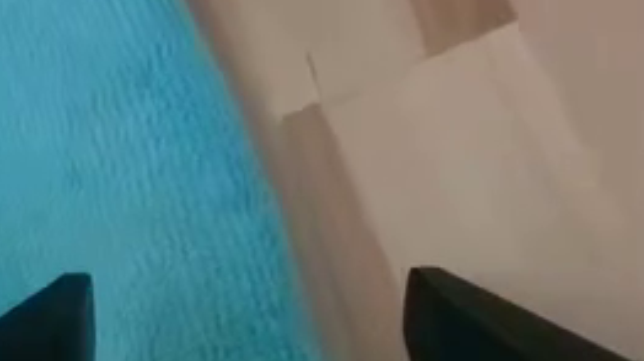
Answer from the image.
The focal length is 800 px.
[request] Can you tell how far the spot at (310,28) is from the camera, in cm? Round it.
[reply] 15 centimeters or so.
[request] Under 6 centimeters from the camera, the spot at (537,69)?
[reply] no
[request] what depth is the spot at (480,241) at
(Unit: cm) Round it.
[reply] Estimated at 13 centimeters.
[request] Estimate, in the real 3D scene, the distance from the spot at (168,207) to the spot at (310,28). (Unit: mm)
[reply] About 43 millimeters.
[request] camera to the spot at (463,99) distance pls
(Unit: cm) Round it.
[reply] 14 centimeters from the camera.
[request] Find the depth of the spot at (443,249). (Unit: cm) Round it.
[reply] Looks like 13 centimeters.
